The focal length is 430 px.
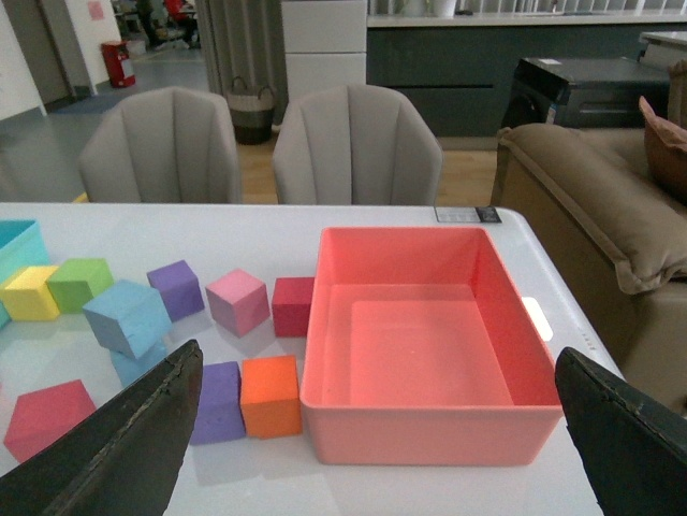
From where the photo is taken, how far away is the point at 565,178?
124.9cm

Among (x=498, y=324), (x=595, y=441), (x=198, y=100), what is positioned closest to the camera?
(x=595, y=441)

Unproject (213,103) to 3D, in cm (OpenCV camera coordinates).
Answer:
(-34.2, -41.6, 111.0)

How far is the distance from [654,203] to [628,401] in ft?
3.867

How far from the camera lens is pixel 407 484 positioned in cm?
41.7

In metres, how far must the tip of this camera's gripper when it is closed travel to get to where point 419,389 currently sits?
0.432

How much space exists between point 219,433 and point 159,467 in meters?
0.402

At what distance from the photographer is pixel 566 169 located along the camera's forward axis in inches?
50.00

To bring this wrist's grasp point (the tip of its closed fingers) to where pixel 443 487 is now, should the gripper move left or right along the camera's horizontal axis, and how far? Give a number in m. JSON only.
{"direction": "right", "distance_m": 0.089}

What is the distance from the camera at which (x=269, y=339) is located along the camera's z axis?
58.6 cm

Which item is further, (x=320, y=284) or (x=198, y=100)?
(x=198, y=100)

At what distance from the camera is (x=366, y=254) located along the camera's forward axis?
0.650 metres

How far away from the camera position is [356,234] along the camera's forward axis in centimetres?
63.4

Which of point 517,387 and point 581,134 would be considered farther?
point 581,134

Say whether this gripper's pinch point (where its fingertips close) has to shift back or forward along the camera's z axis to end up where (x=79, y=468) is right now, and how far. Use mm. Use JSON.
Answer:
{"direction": "back", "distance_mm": 38}

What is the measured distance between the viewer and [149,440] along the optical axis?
0.251 ft

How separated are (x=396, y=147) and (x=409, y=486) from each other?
926mm

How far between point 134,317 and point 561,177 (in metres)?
1.231

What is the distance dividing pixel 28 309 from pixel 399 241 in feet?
1.787

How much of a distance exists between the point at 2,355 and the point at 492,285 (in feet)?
2.164

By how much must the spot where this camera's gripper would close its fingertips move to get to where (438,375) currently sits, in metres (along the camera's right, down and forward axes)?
(0.108, 0.116, 0.424)

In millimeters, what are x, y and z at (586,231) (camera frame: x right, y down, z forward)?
(619, -80, 1083)

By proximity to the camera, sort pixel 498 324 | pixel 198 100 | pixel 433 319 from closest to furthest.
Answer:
pixel 498 324 → pixel 433 319 → pixel 198 100

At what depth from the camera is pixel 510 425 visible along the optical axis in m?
0.381

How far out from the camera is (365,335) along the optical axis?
0.583m

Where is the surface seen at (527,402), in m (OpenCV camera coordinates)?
(0.193, 0.147, 0.447)

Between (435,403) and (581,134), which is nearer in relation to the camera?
(435,403)
